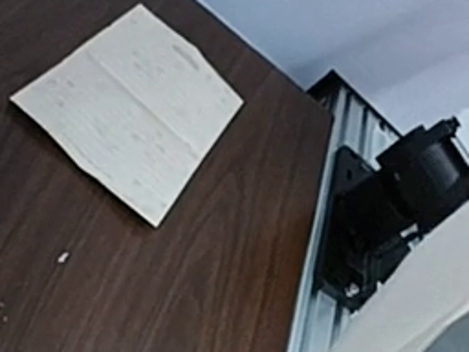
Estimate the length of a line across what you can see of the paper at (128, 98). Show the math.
Physical span: about 13.7 cm
Endpoints: (78, 50), (197, 165)
Apparent span = sqrt((197 - 78)^2 + (165 - 50)^2) = 165 px
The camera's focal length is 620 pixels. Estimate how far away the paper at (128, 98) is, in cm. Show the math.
Depth = focal length * physical span / apparent span = 620 * 13.7 / 165 = 51.5 cm
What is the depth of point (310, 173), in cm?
61.2
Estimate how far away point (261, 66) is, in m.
0.66
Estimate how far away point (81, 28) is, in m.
0.50
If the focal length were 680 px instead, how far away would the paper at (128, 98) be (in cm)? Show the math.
Depth = focal length * physical span / apparent span = 680 * 13.7 / 165 = 56.5 cm
